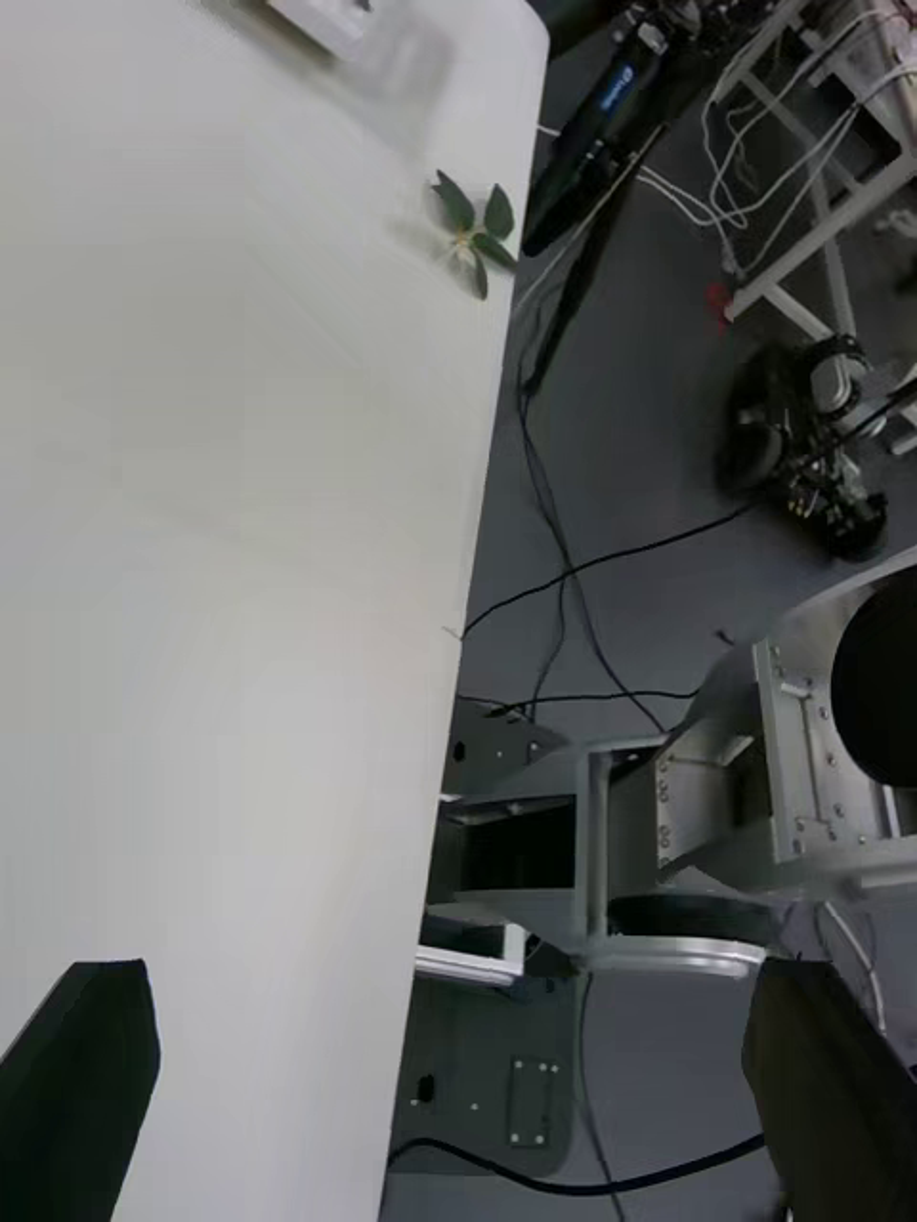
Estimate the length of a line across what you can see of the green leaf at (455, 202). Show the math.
Actual span ≈ 5.5 cm
Opposite edges: (438, 170), (469, 228)
Apparent span = √((469 - 438)² + (228 - 170)²) = 66 px
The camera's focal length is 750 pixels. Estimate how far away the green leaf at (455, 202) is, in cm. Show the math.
Distance = focal length · actual span / apparent span = 750 · 5.5 / 66 = 62.5 cm
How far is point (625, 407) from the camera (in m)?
2.046
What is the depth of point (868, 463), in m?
2.676
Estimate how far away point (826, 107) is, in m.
3.891
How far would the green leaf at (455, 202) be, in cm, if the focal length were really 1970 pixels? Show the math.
Distance = focal length · actual span / apparent span = 1970 · 5.5 / 66 = 164.2 cm
